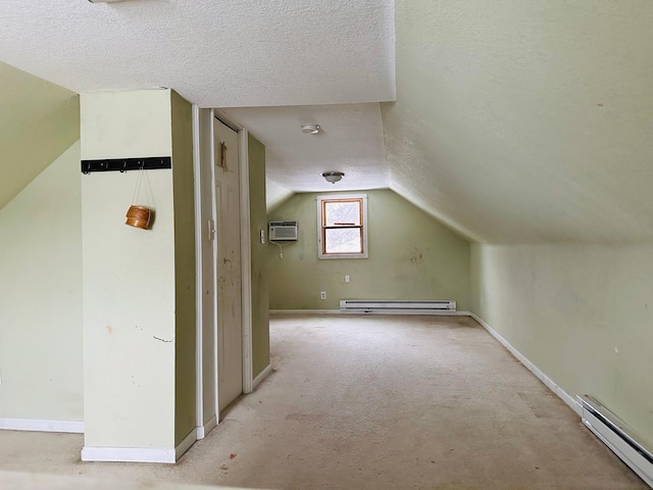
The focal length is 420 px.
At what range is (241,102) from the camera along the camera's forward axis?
7.93 ft

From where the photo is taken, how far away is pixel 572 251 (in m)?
2.75

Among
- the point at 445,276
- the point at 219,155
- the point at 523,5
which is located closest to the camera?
the point at 523,5

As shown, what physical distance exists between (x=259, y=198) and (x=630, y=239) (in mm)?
2644

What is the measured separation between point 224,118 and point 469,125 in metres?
1.68

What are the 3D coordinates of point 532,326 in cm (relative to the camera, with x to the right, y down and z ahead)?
(179, 71, 363)

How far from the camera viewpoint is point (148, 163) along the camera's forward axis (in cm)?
224

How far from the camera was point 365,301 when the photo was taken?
6848mm

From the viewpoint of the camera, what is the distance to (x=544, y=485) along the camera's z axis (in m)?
1.91

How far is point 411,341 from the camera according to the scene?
4.89 m

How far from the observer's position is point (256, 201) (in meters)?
3.55

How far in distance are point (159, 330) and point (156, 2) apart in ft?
5.05

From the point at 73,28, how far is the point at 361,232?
5.68m

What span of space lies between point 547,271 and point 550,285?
4.8 inches

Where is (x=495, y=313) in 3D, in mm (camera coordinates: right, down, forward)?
(2041, 832, 5035)

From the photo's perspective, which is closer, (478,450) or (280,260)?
(478,450)

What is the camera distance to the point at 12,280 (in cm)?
265

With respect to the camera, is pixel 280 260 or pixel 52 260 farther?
pixel 280 260

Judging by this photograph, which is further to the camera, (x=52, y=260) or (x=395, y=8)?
(x=52, y=260)

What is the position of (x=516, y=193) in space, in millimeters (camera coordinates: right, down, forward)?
(1107, -300, 2424)

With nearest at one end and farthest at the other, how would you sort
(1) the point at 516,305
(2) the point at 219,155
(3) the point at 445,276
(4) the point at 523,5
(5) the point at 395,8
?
(4) the point at 523,5
(5) the point at 395,8
(2) the point at 219,155
(1) the point at 516,305
(3) the point at 445,276

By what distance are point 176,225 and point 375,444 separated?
1644mm

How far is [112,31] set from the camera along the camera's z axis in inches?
63.4
